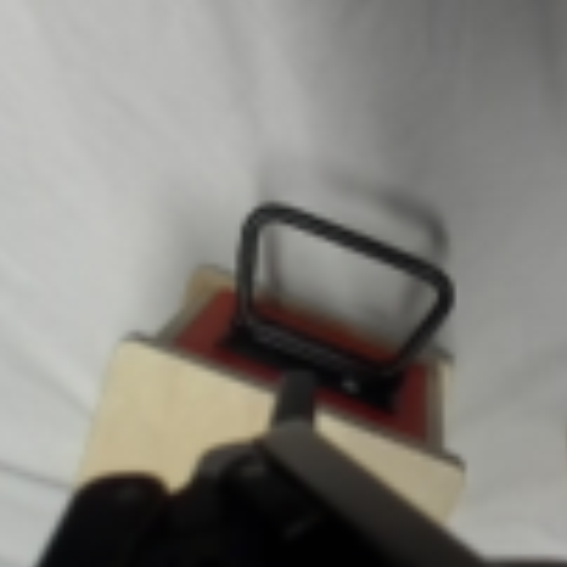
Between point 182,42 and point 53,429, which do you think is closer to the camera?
point 182,42

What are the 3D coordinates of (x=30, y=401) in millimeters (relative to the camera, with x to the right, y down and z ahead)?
(-151, 72, 429)

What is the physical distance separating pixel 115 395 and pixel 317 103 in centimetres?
17.1

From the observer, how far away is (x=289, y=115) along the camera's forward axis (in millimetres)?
348

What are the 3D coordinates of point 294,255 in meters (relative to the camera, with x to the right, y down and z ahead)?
(0.007, -0.015, 0.367)

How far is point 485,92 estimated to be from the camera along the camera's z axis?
1.064ft

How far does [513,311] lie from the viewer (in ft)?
1.150

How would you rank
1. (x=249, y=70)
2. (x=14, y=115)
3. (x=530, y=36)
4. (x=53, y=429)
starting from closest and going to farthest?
(x=530, y=36)
(x=249, y=70)
(x=14, y=115)
(x=53, y=429)

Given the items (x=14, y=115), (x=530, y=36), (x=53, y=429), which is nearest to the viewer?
(x=530, y=36)

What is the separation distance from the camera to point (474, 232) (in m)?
0.344

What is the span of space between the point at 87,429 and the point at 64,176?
152 mm

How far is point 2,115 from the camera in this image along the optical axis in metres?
0.381

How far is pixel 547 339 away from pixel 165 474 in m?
0.206

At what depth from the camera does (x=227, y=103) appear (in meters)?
0.353

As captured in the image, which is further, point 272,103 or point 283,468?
point 272,103

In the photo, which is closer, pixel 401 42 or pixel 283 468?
pixel 283 468

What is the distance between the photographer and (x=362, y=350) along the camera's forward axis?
35.2cm

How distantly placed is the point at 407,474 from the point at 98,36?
0.262m

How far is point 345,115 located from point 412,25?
5.3 cm

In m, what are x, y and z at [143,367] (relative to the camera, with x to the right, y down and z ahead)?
(-0.055, 0.034, 0.280)

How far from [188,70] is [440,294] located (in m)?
0.170

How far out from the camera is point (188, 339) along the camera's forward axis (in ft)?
0.979

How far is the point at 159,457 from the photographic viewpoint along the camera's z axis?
290mm
